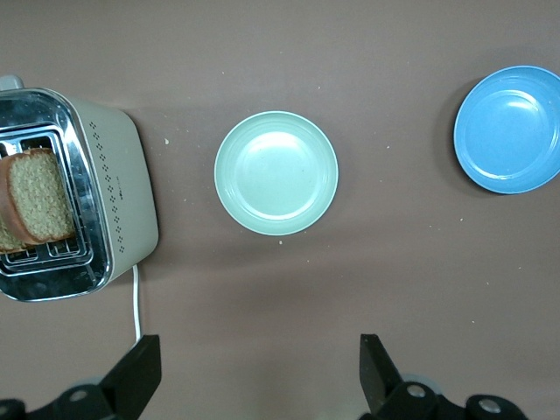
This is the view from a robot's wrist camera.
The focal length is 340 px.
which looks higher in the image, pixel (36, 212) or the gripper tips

Pixel (36, 212)

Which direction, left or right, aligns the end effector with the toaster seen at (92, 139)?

Left

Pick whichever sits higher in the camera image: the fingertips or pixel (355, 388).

The fingertips

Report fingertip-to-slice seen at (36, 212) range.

33.9 centimetres

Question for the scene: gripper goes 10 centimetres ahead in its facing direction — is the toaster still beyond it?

Yes

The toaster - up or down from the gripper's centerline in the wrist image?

Up

